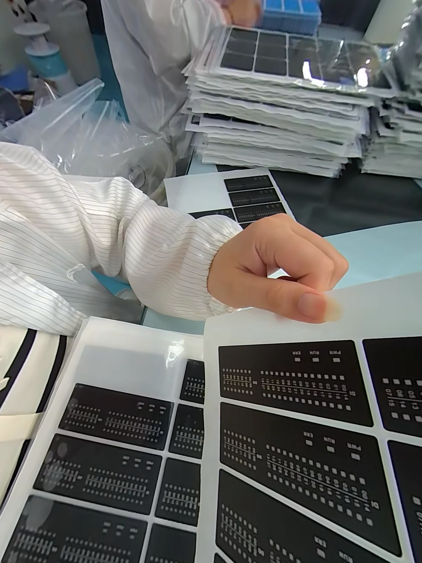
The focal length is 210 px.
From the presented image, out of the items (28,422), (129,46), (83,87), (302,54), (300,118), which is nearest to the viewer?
(28,422)

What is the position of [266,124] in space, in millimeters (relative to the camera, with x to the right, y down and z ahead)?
(96, -273, 360)

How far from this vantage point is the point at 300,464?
105 millimetres

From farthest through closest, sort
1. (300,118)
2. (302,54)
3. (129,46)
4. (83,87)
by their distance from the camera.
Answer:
1. (129,46)
2. (83,87)
3. (302,54)
4. (300,118)

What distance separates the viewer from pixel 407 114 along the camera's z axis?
1.112 ft

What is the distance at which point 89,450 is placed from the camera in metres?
0.172

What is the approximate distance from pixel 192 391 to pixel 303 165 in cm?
44.3

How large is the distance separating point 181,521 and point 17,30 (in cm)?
278.8

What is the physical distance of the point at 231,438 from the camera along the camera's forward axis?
138 millimetres

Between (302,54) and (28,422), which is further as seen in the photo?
(302,54)

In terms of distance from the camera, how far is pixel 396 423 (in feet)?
0.272

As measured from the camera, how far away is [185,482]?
0.166m

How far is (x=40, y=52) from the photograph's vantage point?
1.629m

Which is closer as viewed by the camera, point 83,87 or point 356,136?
point 356,136

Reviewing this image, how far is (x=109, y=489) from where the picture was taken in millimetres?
162

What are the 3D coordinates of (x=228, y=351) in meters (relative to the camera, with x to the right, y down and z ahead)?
(0.013, 0.053, 0.158)

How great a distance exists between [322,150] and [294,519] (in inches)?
18.61

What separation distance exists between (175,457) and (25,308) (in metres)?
0.185

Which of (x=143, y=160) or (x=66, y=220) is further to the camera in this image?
(x=143, y=160)

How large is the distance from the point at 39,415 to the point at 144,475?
0.121 metres

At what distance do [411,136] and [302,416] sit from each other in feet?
1.621

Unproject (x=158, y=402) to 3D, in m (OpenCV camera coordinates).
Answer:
(-0.048, 0.110, 0.189)

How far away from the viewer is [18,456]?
7.25 inches
